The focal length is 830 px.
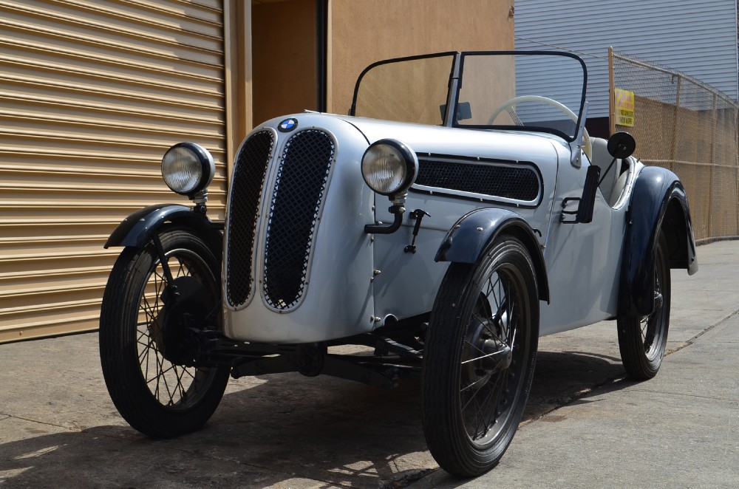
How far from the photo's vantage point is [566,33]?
2684 cm

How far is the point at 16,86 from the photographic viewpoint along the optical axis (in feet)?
19.8

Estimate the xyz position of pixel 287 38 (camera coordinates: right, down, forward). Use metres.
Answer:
(-0.89, -2.24, 9.05)

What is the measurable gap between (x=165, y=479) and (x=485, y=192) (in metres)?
1.86

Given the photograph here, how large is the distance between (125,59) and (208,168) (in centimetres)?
352

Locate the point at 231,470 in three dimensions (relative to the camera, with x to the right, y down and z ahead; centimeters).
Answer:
(-53, 87, 321)

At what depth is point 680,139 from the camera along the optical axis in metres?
14.4

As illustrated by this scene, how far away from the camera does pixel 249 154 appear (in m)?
3.44

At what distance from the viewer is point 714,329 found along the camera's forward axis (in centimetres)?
649

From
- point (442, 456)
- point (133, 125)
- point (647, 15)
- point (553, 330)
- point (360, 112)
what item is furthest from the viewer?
point (647, 15)

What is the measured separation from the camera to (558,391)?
4602mm

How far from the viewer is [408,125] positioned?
3.79m

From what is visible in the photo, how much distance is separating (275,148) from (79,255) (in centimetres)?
370

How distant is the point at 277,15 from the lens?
359 inches

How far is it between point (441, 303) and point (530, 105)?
2.27m

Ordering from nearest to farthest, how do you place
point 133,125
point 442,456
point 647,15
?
point 442,456 < point 133,125 < point 647,15

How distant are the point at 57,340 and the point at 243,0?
140 inches

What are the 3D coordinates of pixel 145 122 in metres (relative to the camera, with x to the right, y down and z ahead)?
(-1.89, -1.02, 7.03)

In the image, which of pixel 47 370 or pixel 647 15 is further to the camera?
pixel 647 15

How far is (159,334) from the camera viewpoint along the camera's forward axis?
363cm

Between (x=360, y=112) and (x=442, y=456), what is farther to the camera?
(x=360, y=112)

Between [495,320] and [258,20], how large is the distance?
264 inches

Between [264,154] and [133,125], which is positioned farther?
[133,125]
